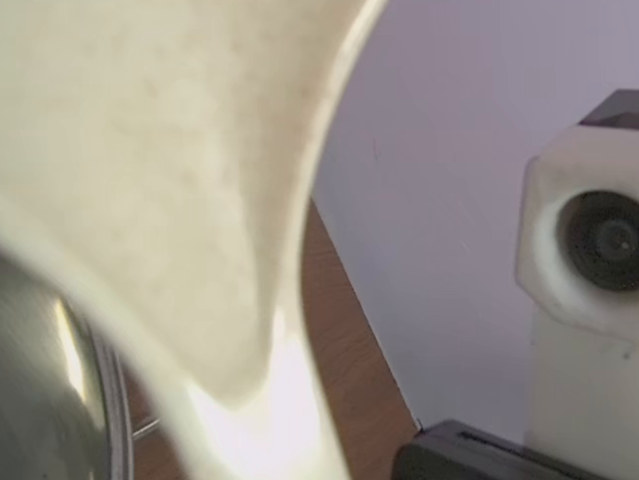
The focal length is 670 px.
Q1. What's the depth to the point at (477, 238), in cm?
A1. 66.5 cm.

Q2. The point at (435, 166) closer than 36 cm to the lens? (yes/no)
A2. No.

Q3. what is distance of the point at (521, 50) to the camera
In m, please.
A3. 0.610 m.

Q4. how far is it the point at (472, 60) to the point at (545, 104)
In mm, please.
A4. 84 mm.

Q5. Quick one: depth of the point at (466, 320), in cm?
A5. 68.6 cm.

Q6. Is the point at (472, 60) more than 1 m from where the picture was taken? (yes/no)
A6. No.

